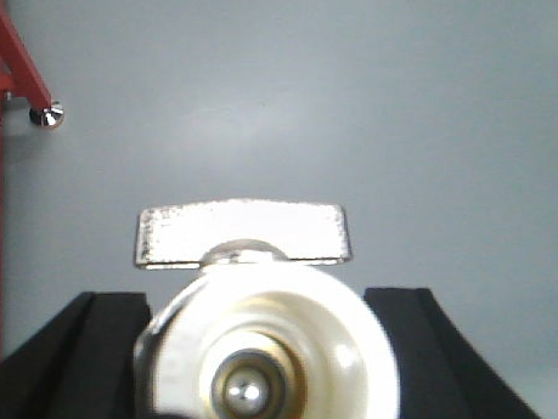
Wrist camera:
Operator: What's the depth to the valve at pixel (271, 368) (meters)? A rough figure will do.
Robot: 0.2 meters
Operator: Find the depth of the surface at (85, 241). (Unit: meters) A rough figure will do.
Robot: 1.2 meters
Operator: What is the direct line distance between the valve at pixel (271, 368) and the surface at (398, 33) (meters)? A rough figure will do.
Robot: 1.5 meters
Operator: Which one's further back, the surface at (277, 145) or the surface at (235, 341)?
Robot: The surface at (277, 145)
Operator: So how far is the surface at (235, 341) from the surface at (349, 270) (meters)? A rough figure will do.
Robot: 1.1 meters
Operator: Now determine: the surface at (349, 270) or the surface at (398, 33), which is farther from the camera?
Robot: The surface at (398, 33)
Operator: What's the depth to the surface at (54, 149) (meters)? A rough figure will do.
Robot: 1.3 meters
